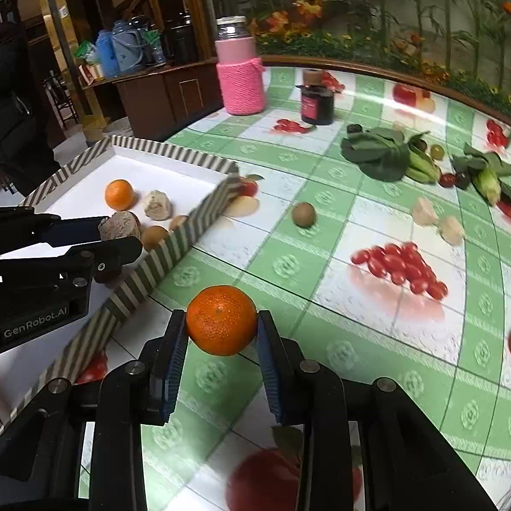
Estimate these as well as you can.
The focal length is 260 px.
object width the orange at (220, 315): 30 millimetres.
straight-line distance the orange at (220, 315) to the black can at (315, 97): 380 millimetres.
the black can at (315, 97)/the orange at (220, 315) farther from lens: The black can.
